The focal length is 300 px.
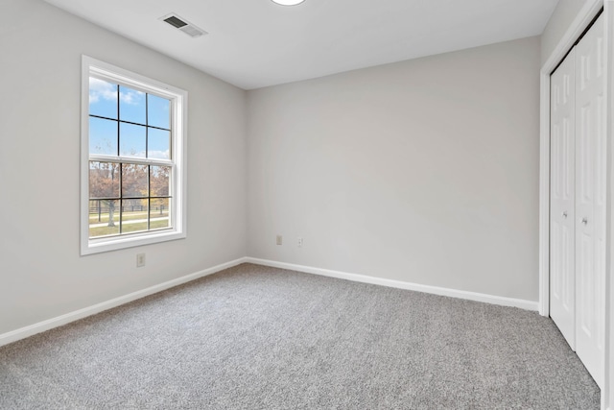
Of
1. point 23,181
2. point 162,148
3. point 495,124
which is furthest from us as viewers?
point 162,148

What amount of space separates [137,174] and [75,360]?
1725 mm

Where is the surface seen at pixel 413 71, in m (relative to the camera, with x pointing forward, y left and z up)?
(3.09, -1.11, 1.39)

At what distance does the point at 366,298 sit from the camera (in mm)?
2936

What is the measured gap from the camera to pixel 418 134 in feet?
10.1

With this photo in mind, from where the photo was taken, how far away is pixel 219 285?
10.7 feet

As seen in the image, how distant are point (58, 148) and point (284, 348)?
2279 mm

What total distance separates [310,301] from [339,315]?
1.24 ft

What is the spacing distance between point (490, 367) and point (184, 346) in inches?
77.5

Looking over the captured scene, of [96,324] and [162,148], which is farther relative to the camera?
[162,148]

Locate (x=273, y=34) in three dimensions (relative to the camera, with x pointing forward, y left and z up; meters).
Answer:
(2.62, 0.29, 1.51)

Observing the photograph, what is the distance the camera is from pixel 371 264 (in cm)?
339

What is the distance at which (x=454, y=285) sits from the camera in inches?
117

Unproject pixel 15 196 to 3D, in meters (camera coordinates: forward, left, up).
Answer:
(2.07, 2.03, 0.06)

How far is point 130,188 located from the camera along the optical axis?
2.92 metres

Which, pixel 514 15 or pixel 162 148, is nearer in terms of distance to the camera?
pixel 514 15

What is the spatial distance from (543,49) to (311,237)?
114 inches

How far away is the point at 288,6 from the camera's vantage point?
221cm

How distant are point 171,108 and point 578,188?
3.66 metres

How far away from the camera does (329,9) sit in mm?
2252

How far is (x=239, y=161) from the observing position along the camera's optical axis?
4.11 m

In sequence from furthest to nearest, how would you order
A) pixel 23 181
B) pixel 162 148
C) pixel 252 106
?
1. pixel 252 106
2. pixel 162 148
3. pixel 23 181

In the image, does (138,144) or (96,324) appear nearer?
(96,324)
